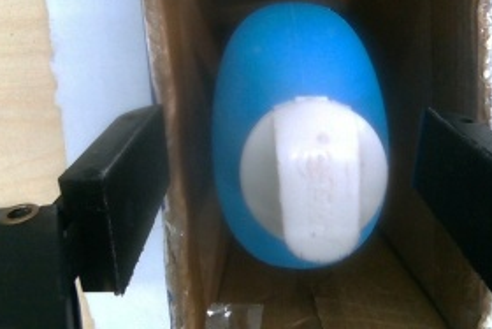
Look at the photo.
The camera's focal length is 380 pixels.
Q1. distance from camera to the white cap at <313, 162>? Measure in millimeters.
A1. 75 millimeters.

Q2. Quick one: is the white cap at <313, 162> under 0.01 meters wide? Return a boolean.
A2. False

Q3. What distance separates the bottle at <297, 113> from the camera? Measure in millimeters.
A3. 81 millimeters.

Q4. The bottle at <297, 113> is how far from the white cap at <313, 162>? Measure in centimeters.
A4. 1.2 centimeters.

